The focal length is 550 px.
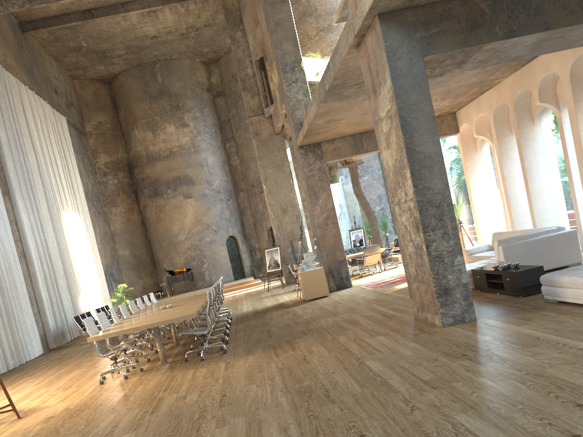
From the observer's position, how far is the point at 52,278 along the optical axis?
16681 mm

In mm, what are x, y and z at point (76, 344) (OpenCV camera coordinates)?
(-6270, 3669, 15784)

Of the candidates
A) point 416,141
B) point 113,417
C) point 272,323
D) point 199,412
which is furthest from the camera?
point 272,323

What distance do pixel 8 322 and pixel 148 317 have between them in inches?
230

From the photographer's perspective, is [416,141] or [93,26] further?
[93,26]

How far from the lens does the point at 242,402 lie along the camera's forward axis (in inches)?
208

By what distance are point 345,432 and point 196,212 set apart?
79.8 feet

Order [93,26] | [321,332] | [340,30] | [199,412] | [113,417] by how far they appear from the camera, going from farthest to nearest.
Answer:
[93,26]
[340,30]
[321,332]
[113,417]
[199,412]

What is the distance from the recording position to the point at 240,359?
7662mm

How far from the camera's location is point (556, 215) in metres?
12.1

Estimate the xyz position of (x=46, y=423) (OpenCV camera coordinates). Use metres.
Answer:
(-2.89, 2.41, 6.28)

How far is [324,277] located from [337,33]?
8.18 meters

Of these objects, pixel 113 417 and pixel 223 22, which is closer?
pixel 113 417

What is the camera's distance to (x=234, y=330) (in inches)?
434

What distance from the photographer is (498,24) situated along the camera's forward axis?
707 cm

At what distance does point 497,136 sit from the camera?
13.1 metres

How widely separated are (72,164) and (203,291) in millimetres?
11367

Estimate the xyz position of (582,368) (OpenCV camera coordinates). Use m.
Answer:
(2.21, 1.14, 4.11)

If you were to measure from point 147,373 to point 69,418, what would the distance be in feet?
6.32

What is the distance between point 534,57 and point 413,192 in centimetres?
582

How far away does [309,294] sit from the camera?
13.4m

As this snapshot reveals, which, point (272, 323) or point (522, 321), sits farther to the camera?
point (272, 323)

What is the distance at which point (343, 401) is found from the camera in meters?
4.60
